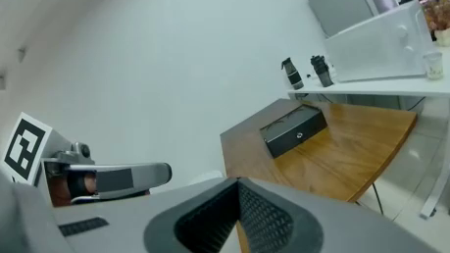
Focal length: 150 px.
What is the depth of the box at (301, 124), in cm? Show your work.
Actual size ≈ 23.9 cm
Opposite edges: (265, 145), (322, 112)
Apparent size = √((322 - 265)² + (145 - 112)²) = 66 px
Distance from the camera = focal length × actual size / apparent size = 150 × 23.9 / 66 = 54.3 cm
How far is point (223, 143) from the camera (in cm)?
94.8
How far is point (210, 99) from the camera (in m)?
1.14
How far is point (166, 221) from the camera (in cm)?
4.7
